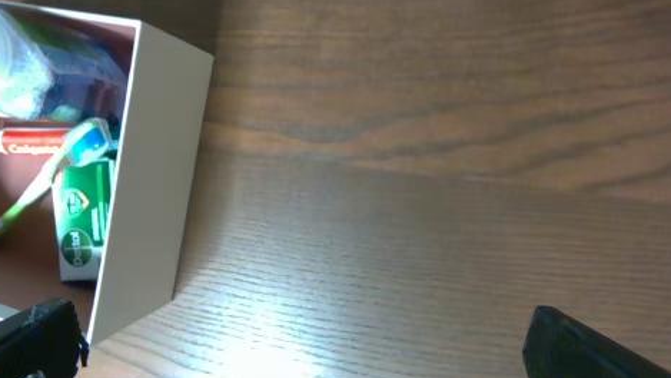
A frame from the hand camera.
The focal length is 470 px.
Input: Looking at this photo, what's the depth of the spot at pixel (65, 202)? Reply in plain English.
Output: Its depth is about 12.7 inches.
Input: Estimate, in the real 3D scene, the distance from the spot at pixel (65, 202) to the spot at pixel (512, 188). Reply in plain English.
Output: I'd say 12.1 inches.
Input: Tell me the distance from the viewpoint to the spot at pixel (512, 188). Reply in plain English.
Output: Roughly 11.7 inches from the viewpoint.
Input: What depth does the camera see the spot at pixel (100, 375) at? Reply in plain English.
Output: Somewhere near 14.3 inches.
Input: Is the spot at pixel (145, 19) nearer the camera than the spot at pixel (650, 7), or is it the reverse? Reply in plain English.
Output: The closer one is the spot at pixel (650, 7).
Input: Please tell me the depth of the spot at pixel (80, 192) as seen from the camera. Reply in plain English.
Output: 12.6 inches, roughly.
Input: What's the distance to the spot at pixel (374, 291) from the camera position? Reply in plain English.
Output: About 12.5 inches from the camera.
